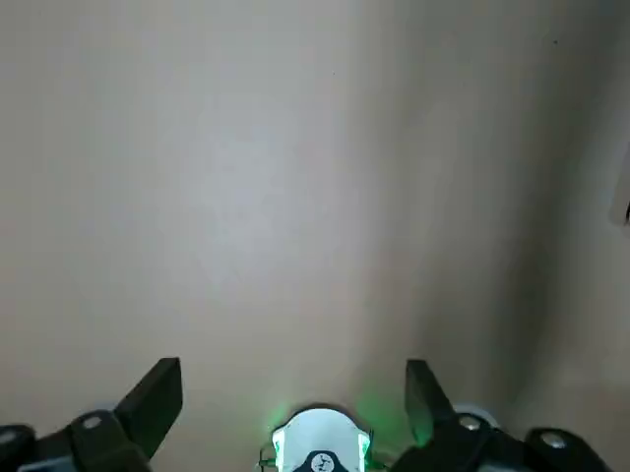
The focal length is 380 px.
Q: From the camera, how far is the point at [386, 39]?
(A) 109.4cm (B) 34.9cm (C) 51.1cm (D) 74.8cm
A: (C) 51.1cm
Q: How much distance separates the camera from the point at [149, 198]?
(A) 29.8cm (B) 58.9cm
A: (B) 58.9cm
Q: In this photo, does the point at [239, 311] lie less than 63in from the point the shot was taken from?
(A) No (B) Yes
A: (B) Yes
